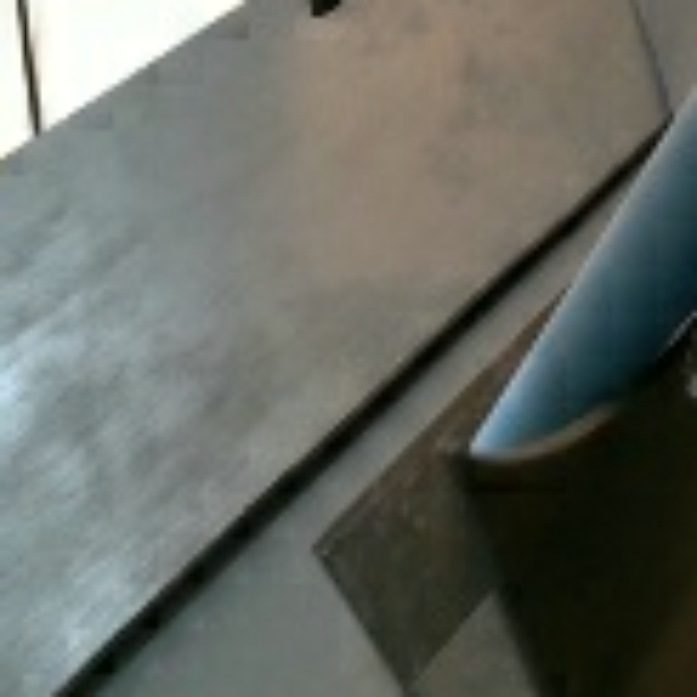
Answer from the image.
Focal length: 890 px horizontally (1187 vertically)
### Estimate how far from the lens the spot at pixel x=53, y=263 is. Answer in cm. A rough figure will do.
43 centimeters.

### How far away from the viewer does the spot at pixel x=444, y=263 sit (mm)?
423 millimeters.

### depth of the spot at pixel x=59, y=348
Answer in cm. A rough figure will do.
40 centimeters.

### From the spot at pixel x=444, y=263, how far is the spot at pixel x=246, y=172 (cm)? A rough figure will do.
10 centimeters.

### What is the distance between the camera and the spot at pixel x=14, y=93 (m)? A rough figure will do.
0.55 meters.

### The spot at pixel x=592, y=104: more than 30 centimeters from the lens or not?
Yes.

